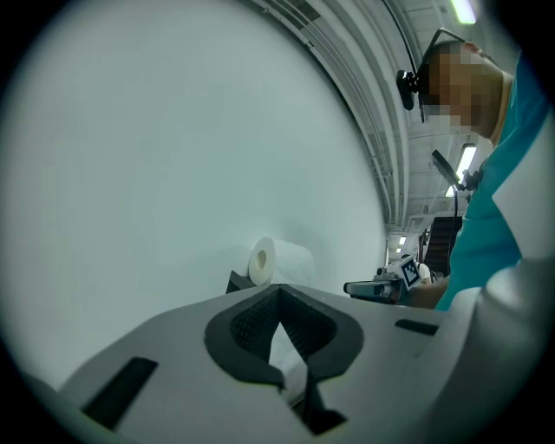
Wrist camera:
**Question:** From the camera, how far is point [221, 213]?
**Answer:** 9.5 inches.

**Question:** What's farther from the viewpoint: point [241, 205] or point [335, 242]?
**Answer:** Point [335, 242].

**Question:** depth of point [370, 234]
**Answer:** 52.5 inches.

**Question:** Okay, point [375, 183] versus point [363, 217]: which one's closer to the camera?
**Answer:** Point [363, 217].

